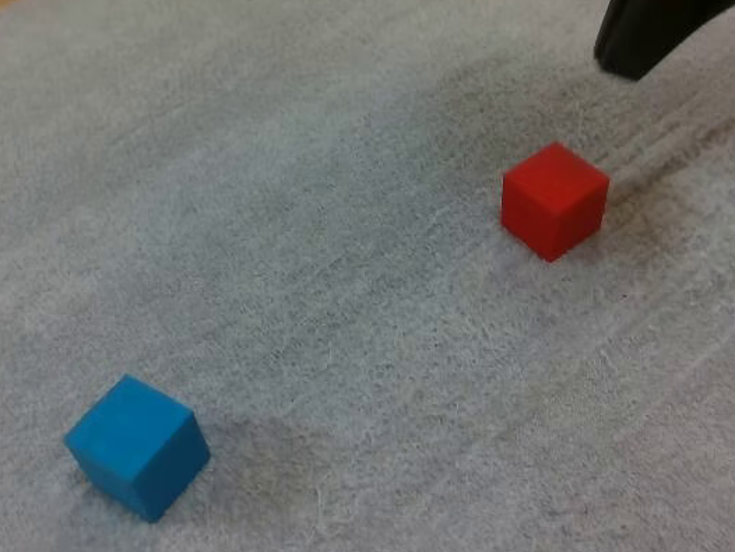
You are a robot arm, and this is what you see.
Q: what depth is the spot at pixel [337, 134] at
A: 0.341 m.
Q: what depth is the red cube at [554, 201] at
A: 0.283 m.
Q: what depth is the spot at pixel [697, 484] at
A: 0.237 m.
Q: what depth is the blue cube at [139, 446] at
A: 0.233 m.
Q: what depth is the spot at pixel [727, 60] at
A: 0.359 m.
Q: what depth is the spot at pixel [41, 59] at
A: 0.393 m.
